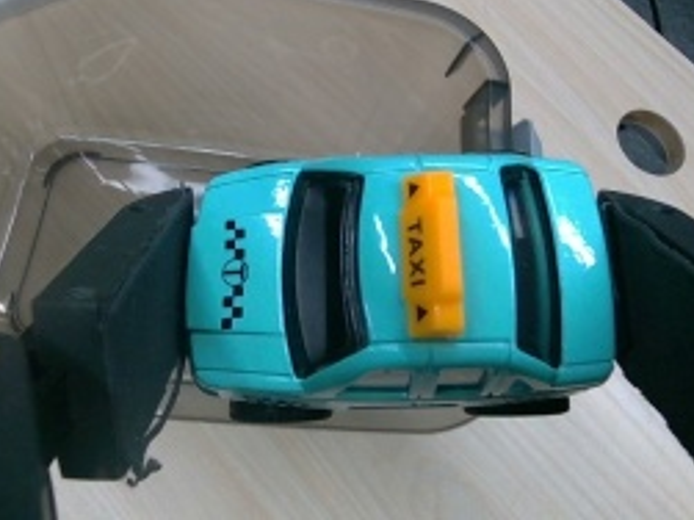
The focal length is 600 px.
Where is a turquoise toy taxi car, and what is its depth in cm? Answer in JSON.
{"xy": [402, 277], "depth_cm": 7.7}
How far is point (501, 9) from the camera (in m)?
0.428
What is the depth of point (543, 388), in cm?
8.0
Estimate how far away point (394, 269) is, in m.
0.077
